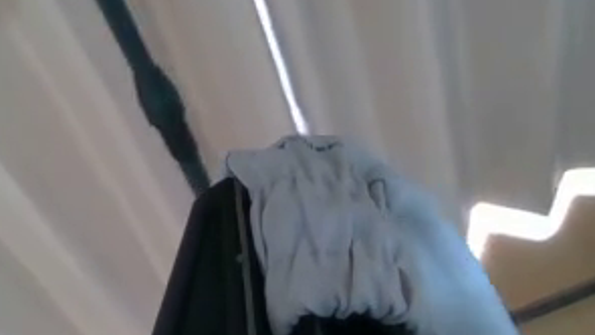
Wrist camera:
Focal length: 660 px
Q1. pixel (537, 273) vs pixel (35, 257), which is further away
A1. Pixel (537, 273).

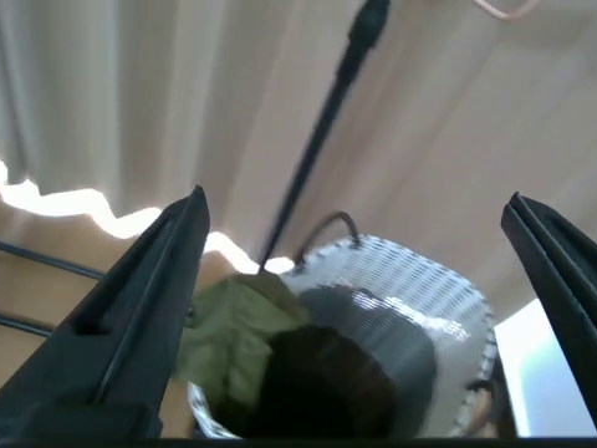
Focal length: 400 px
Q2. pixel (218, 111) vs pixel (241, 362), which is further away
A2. Pixel (218, 111).

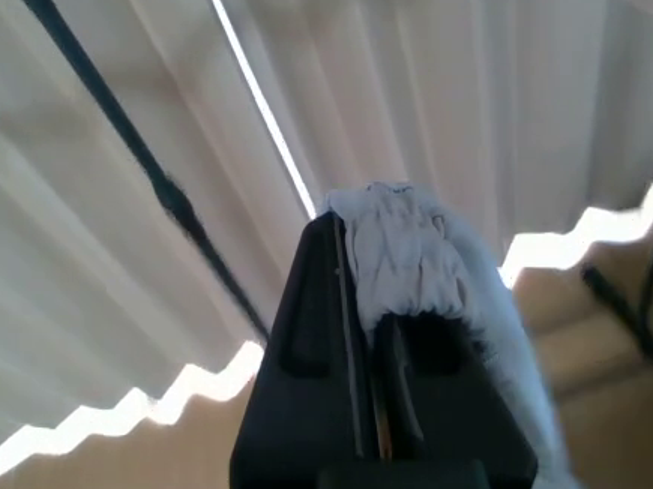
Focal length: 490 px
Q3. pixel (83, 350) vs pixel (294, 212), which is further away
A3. Pixel (83, 350).

